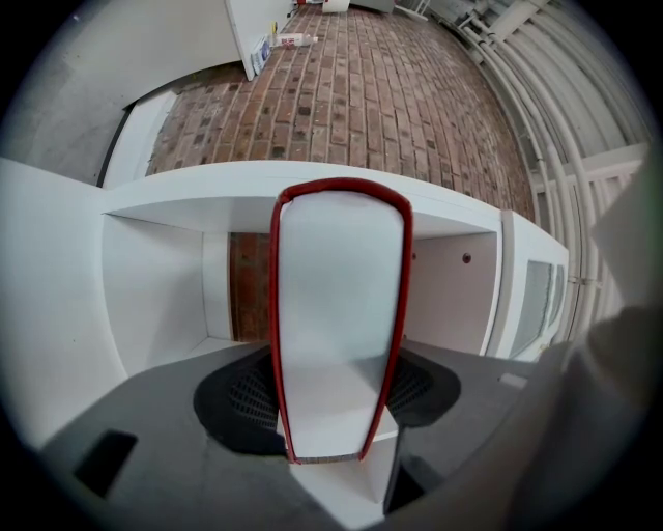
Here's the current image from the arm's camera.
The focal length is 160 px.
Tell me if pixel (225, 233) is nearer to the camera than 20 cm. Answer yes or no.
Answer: No.
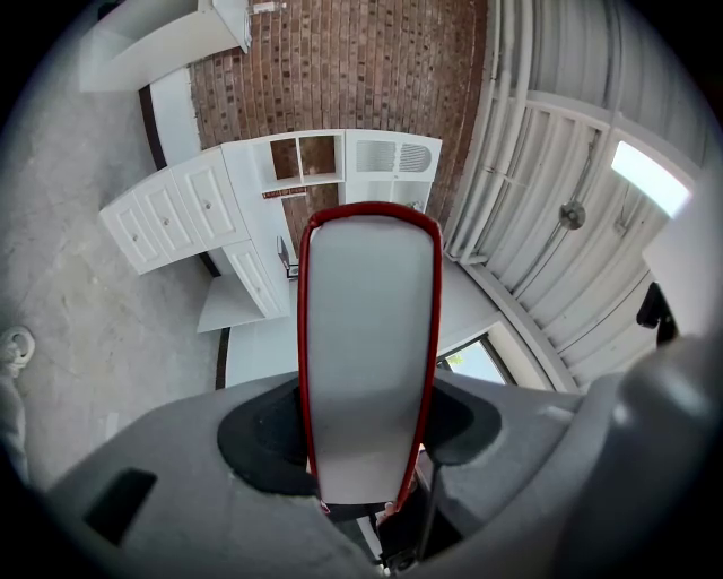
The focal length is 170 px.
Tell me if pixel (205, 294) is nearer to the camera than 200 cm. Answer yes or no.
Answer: Yes.
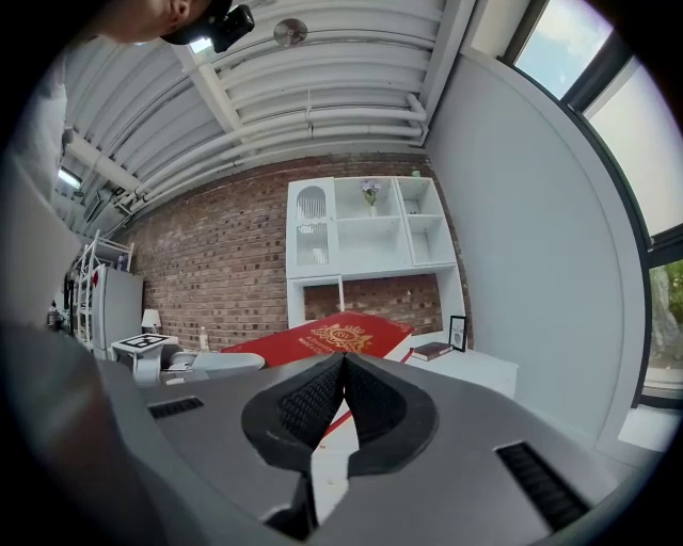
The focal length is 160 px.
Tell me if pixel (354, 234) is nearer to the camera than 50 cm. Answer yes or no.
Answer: No.
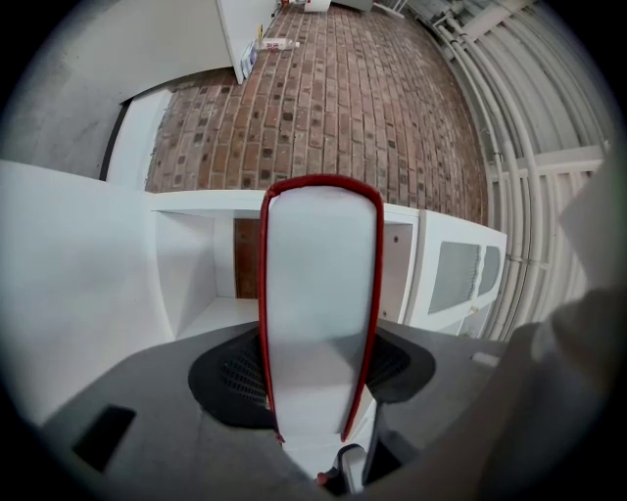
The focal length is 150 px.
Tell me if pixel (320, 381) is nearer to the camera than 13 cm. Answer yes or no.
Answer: Yes.
